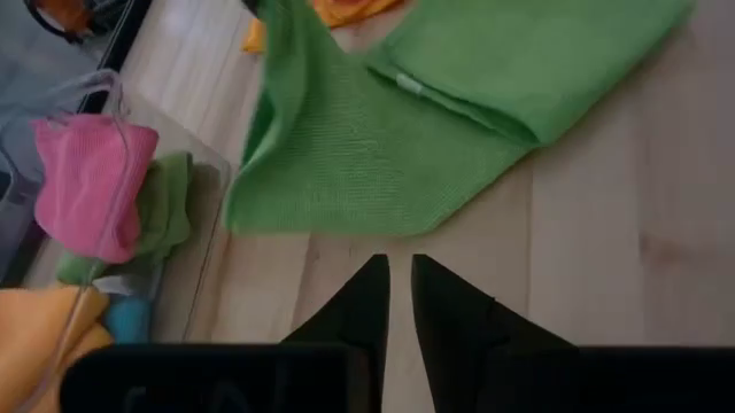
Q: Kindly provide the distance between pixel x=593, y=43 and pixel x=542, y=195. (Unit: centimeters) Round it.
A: It comes to 10 cm.
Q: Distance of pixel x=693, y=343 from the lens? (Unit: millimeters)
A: 153 mm or so.
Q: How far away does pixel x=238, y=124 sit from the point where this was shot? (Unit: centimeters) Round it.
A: I'd say 35 cm.
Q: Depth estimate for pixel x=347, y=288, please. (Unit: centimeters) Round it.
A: I'd say 8 cm.
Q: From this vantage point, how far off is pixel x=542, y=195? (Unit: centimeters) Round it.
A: 20 cm or so.
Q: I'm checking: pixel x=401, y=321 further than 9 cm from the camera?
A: Yes
